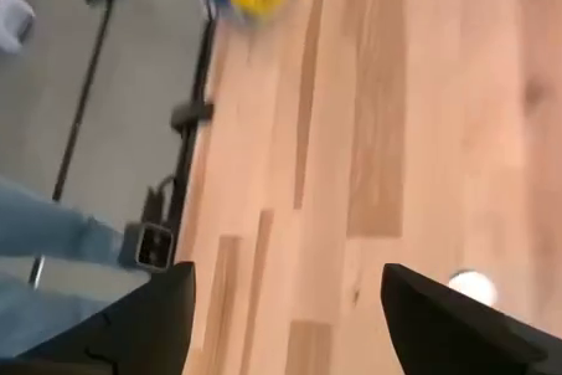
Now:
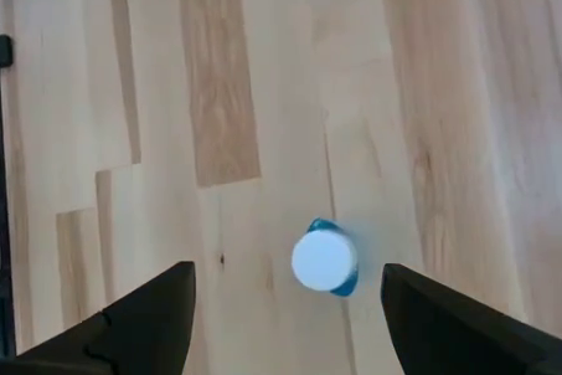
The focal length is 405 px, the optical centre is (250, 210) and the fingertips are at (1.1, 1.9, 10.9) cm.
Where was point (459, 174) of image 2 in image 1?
out of view
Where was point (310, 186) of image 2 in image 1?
[443, 253]
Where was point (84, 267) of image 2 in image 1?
[236, 282]
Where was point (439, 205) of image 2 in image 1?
[556, 289]
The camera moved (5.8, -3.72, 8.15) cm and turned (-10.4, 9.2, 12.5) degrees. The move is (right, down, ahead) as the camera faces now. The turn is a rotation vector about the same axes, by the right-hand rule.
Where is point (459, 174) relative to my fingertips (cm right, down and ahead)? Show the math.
Match in image 1: out of view, so can't triangulate
Depth by eye ≈ 21.4 cm
Right of the camera = (x - centre x) · depth / focal length = (459 - 250) · 21.4 / 405 = 11.0 cm
Down from the camera = (y - centre y) · depth / focal length = (174 - 210) · 21.4 / 405 = -1.9 cm
Offset = (right, down, depth) - fingertips = (11.0, -1.9, 21.4) - (1.1, 1.9, 10.9) = (9.9, -3.8, 10.5) cm
Would closing now pinch that exact spot? no
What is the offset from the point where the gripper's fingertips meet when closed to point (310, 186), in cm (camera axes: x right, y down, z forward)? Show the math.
Match in image 1: (443, 253)
Lens distortion: small
Corrected for the turn = (443, 253) rotated by (10.4, -9.2, -12.5) degrees = (366, 146)
Parallax in x = 366 - 310 = 56 px
Pixels from centre = 366 - 250 = 116 px
Depth = (focal length · move right - pixels from centre · move ahead) / parallax = (405 · 5.8 - 116 · 8.15) / 56 = (2349 - 945.4) / 56 = 1403.6 / 56 = 25.1 cm
Right of the camera = (x - centre x) · depth / focal length = (310 - 250) · 25.1 / 405 = 3.7 cm
Down from the camera = (y - centre y) · depth / focal length = (186 - 210) · 25.1 / 405 = -1.5 cm
Offset = (right, down, depth) - fingertips = (3.7, -1.5, 25.1) - (1.1, 1.9, 10.9) = (2.6, -3.4, 14.2) cm
Would closing now pinch that exact spot? no
